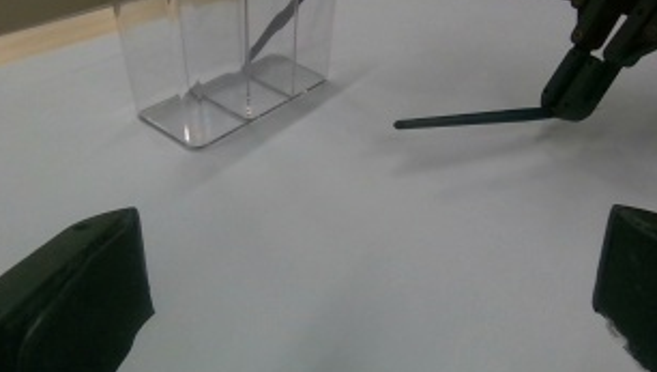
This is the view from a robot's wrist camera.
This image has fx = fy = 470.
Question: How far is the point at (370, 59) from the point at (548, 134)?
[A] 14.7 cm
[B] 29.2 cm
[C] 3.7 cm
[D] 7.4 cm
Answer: A

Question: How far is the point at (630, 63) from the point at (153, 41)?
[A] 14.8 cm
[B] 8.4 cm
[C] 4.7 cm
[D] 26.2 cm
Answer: D

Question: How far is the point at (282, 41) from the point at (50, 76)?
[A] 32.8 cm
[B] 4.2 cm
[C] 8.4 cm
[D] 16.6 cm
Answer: D

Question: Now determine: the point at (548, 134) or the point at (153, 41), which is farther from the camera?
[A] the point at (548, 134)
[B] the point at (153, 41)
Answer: A

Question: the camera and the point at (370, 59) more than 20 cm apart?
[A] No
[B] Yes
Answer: B

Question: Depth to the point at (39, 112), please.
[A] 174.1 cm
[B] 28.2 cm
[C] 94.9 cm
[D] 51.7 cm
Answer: B

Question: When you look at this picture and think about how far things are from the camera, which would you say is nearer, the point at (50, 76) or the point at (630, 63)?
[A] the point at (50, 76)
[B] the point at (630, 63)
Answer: B

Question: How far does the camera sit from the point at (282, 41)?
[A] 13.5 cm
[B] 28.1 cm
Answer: B

